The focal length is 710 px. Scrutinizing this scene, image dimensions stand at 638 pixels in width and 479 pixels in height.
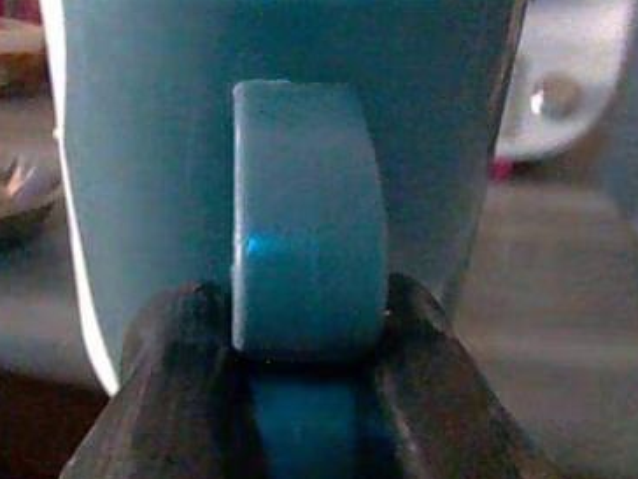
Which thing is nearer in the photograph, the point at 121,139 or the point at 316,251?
the point at 316,251

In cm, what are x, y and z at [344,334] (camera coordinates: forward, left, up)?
(7.1, -0.2, -0.9)

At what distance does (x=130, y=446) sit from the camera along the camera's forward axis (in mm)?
61

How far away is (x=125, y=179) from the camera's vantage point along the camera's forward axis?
0.340 feet

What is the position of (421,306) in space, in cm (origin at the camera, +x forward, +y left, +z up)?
(8.8, -1.2, -0.8)

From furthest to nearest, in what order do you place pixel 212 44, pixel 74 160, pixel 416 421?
1. pixel 74 160
2. pixel 212 44
3. pixel 416 421

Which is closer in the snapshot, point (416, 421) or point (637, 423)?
point (416, 421)

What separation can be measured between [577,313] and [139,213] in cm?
36.9

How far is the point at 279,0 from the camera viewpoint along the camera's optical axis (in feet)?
0.273

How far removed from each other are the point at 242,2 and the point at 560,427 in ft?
0.919

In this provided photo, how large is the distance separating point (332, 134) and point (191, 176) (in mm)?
25

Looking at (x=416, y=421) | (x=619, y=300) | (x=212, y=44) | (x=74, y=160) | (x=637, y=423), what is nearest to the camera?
(x=416, y=421)

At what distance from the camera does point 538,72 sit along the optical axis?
0.685 m

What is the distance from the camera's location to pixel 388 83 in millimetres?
91

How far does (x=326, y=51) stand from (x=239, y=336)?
0.036 meters

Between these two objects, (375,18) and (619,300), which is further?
(619,300)

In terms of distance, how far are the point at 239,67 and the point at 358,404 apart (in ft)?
0.139

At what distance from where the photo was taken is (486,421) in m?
0.067

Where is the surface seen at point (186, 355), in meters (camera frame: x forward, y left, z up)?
(0.072, 0.014, -0.012)

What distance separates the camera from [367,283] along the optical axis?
2.77 inches

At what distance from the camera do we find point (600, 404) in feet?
1.097

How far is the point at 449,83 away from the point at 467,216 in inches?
1.16

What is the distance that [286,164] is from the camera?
0.075m
